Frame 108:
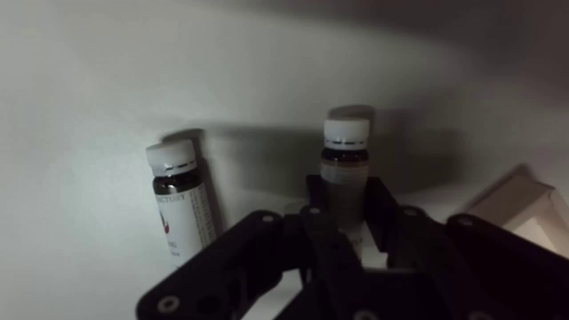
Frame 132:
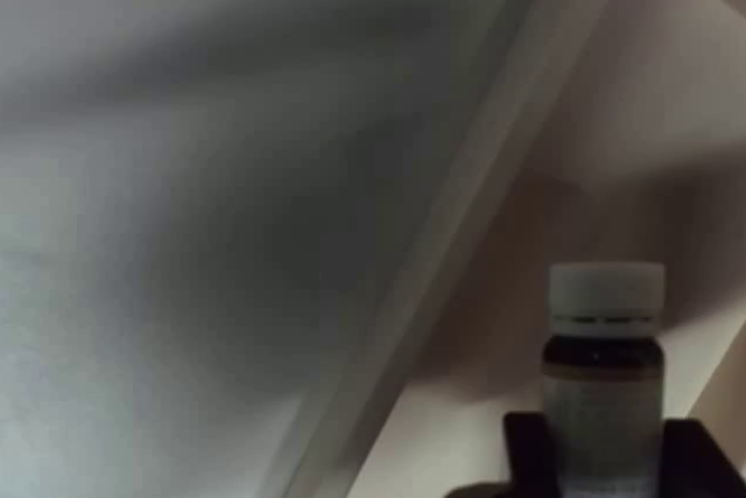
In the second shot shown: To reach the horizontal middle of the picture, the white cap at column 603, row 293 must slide left.
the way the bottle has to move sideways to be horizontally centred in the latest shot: left.
